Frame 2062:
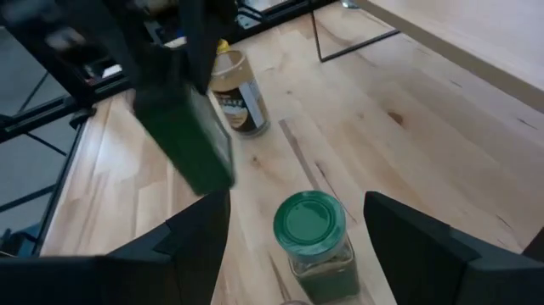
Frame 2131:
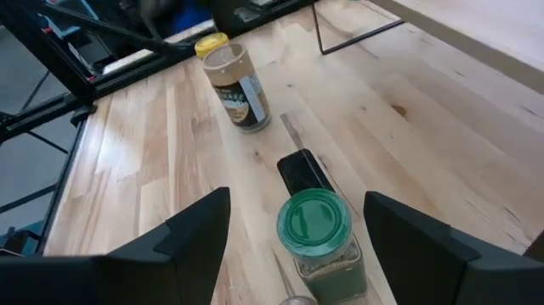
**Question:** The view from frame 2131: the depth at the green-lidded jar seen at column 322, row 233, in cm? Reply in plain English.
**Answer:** The distance between the lens and the green-lidded jar seen at column 322, row 233 is 15.6 centimetres.

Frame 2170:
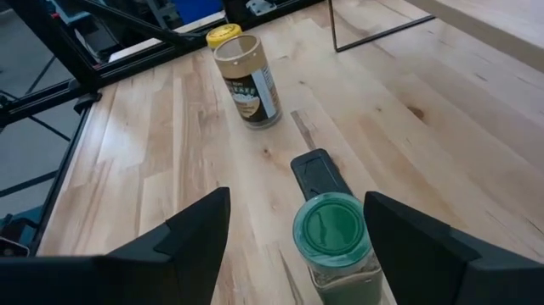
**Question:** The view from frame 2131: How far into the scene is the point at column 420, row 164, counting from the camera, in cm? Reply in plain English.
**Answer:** The point at column 420, row 164 appears at a camera distance of 28.5 centimetres.

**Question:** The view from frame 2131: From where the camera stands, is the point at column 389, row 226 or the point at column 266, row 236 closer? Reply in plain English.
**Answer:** Depth-wise, of the point at column 389, row 226 and the point at column 266, row 236, the nearer is the point at column 389, row 226.

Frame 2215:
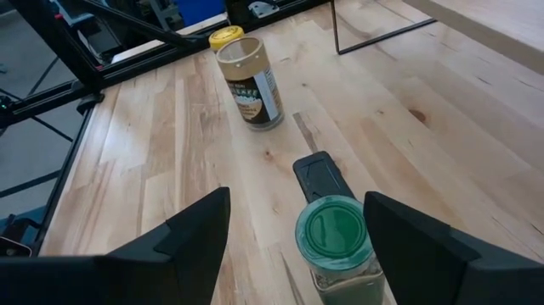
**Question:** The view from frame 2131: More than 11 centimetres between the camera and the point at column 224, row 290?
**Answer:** Yes.

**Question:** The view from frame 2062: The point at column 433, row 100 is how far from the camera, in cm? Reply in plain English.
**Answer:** The depth of the point at column 433, row 100 is 35.2 centimetres.

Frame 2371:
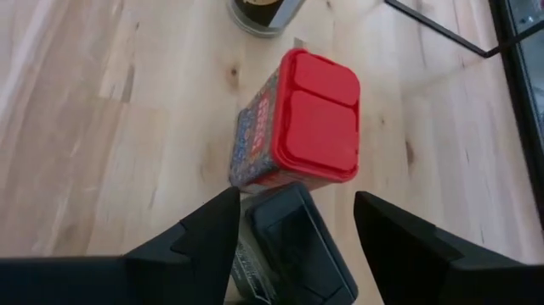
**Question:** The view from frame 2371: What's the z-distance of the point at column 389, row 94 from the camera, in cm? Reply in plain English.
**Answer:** The camera's distance to the point at column 389, row 94 comes out to 28.7 centimetres.

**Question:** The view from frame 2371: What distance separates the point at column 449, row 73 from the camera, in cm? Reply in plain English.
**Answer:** Looking through the camera, the point at column 449, row 73 is about 34.8 centimetres away.

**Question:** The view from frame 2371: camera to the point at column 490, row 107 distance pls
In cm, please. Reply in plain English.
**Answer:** From where the picture was taken, the point at column 490, row 107 is about 36.9 centimetres away.

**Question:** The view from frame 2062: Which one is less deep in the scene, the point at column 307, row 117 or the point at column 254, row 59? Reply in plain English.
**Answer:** Between the point at column 307, row 117 and the point at column 254, row 59, the one closer to the camera is the point at column 307, row 117.

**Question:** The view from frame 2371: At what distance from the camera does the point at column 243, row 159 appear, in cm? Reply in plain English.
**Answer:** Measured from the camera, the point at column 243, row 159 is 16.9 centimetres away.

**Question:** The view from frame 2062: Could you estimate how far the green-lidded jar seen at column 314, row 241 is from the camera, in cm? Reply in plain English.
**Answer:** From the lens, the green-lidded jar seen at column 314, row 241 is about 15.9 centimetres away.

